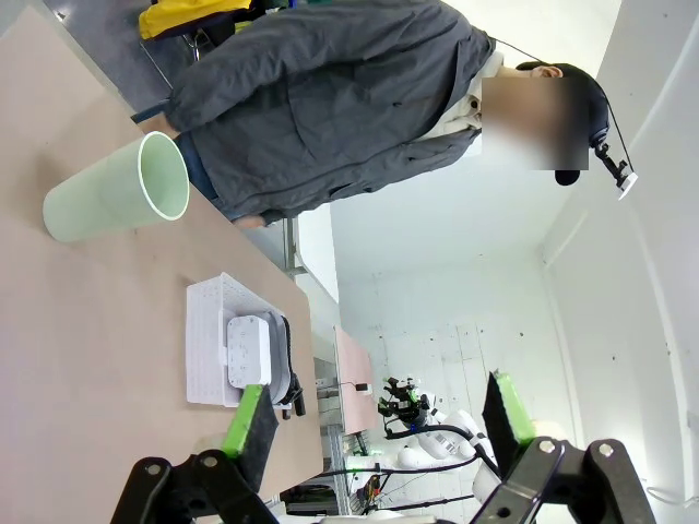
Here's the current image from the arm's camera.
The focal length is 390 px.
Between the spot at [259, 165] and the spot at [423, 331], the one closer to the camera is the spot at [259, 165].
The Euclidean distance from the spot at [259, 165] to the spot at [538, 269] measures 3.71 metres.
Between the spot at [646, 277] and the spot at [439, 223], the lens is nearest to the spot at [646, 277].
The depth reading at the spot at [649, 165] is 1.88 metres.
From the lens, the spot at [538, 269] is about 3.83 metres away.
